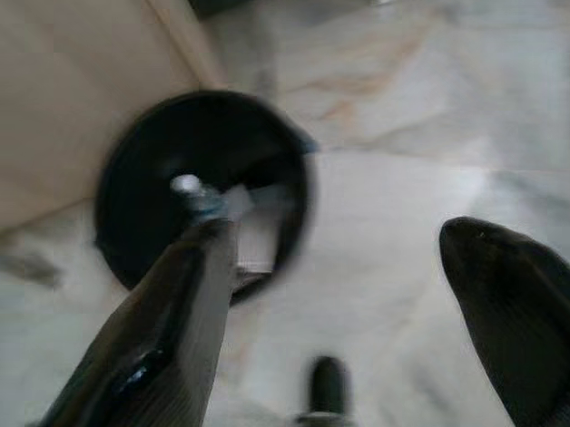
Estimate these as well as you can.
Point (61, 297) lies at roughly 0.813 m from the camera.
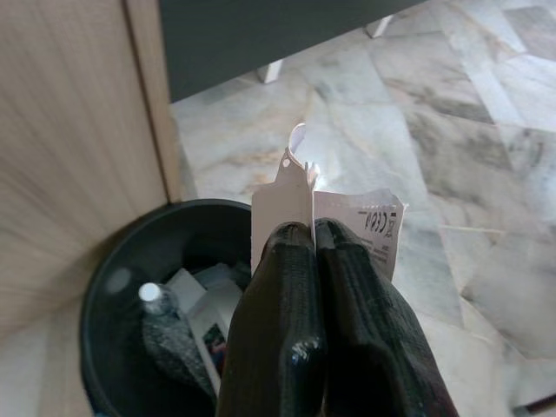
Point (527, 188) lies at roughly 1.011 m from the camera.
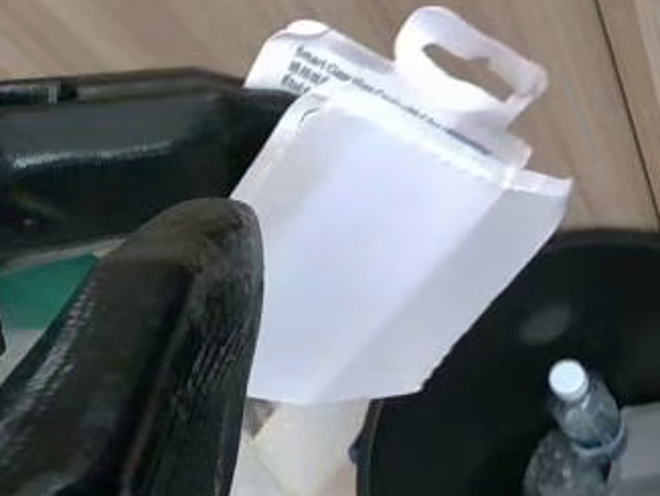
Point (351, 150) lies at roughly 0.166 m from the camera.
